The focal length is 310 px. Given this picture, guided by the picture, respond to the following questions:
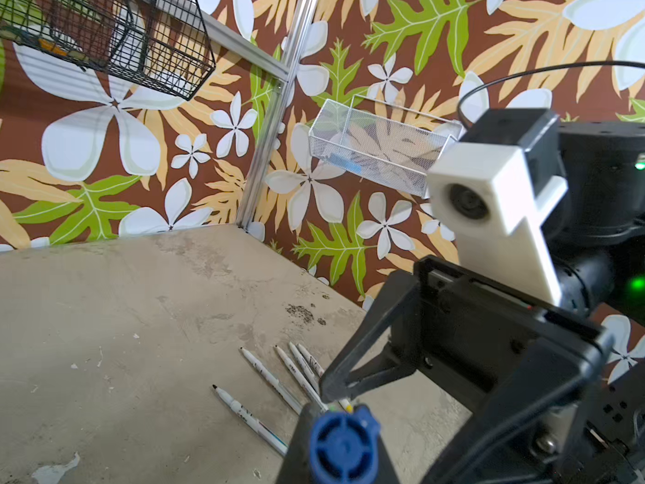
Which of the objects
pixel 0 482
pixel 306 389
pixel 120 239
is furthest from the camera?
pixel 120 239

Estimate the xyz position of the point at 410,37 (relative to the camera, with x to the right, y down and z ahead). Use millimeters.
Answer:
(186, -401, 650)

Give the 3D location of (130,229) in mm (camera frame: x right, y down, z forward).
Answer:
(-386, -23, 642)

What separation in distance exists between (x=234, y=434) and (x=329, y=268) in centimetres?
51.1

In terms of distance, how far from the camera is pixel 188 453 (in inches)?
12.13

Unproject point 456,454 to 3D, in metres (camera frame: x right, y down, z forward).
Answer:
(0.049, 0.072, 0.109)

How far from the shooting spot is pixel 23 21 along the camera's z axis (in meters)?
0.384

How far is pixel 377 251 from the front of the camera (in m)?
0.747

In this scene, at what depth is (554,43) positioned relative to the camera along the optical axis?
53.4 cm

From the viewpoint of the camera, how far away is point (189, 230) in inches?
28.41

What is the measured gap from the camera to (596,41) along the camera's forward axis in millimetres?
507

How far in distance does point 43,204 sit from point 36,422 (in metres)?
0.343

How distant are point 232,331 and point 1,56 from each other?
0.429 m

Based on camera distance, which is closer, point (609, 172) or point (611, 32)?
point (609, 172)

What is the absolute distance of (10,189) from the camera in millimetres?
458

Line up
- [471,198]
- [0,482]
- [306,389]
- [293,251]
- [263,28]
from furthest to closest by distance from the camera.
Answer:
[293,251] > [263,28] > [306,389] > [0,482] > [471,198]

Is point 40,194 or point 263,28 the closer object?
point 40,194

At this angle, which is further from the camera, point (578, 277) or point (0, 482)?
point (0, 482)

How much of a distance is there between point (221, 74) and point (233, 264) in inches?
14.47

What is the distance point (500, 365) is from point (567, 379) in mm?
42

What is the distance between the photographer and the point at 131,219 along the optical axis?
0.633 m

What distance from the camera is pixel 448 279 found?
182 millimetres

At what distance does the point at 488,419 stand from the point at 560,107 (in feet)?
2.067
